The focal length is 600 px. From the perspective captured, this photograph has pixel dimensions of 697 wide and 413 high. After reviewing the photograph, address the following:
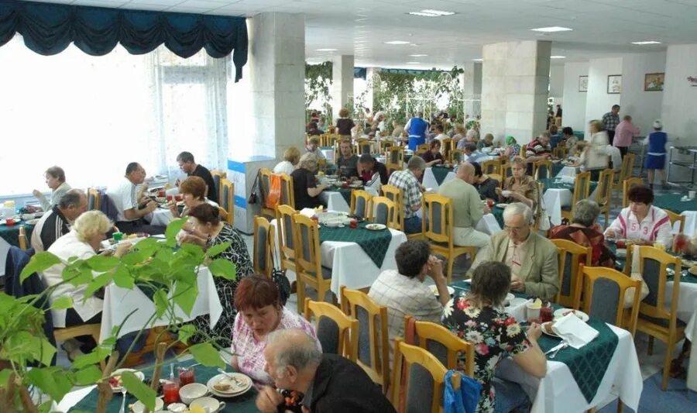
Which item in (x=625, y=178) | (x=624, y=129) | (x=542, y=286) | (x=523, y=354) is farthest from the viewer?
(x=624, y=129)

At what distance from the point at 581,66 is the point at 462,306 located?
20.6m

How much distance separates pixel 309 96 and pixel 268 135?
9367 millimetres

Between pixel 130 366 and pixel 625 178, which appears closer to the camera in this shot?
pixel 130 366

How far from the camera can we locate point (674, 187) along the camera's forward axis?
40.9ft

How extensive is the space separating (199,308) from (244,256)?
1.71 feet

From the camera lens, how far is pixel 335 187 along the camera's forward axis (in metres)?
7.46

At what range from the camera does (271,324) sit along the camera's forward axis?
9.52ft

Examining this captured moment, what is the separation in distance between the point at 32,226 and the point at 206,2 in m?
3.19

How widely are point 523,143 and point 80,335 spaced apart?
10181 millimetres

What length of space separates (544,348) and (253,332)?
146 centimetres

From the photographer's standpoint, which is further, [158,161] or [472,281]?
[158,161]

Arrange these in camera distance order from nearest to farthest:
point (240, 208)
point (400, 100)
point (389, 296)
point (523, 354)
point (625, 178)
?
point (523, 354), point (389, 296), point (240, 208), point (625, 178), point (400, 100)

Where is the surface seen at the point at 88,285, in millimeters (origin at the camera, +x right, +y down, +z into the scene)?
(-457, 139, 1052)

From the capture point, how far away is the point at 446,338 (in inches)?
105

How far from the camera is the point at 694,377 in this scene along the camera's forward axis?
12.9ft

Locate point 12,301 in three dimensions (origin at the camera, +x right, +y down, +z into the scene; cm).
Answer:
(-58, 17, 104)

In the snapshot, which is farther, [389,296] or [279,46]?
[279,46]

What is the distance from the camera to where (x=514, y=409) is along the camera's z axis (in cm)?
294

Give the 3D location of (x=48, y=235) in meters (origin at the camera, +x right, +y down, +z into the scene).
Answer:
(-2.33, 0.22, 4.64)

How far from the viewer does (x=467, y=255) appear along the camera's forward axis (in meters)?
7.29

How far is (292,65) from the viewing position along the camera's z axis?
8.45 m

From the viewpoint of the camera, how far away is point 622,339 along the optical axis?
317 centimetres
